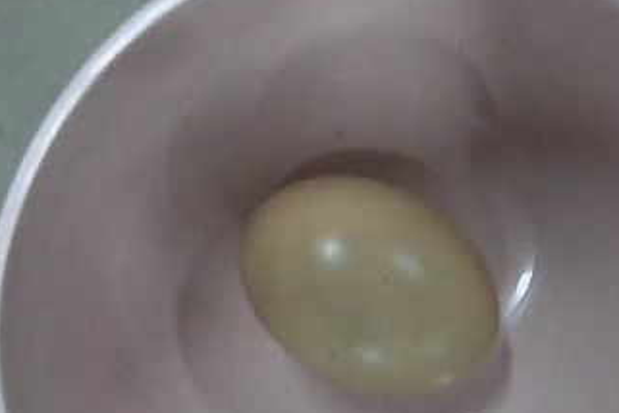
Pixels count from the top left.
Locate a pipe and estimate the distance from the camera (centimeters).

I don't see the pipe anywhere in the frame.

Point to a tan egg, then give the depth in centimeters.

[371, 282], 18 cm

